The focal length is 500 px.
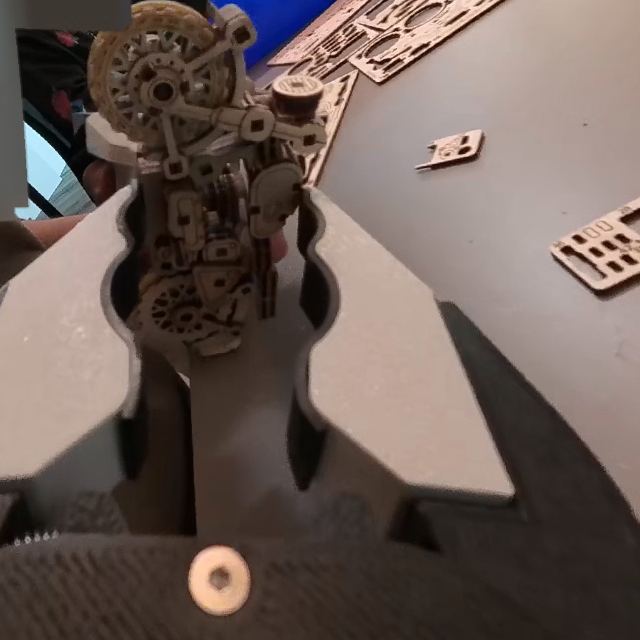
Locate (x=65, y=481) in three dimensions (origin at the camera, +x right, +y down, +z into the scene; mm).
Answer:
(-33, 20, 64)

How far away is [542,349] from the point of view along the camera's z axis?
18.8 centimetres

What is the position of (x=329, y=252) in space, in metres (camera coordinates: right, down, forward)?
(0.001, -0.015, 0.105)

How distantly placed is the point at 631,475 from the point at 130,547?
0.141 m

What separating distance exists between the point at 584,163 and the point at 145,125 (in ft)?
0.622

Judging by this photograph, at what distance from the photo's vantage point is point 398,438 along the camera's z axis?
75mm

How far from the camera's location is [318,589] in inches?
2.19

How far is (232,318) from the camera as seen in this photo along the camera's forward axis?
0.171 meters

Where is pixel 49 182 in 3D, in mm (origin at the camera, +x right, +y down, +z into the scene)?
(-1847, -939, 3043)

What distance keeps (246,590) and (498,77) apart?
324 millimetres

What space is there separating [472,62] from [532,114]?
92 mm

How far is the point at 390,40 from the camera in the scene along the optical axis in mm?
428

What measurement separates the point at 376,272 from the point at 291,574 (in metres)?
0.059

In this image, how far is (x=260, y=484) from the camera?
0.687 ft

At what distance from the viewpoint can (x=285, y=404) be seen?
8.97 inches

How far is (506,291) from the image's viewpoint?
0.209 m

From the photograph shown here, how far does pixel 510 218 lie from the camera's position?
23.1 cm
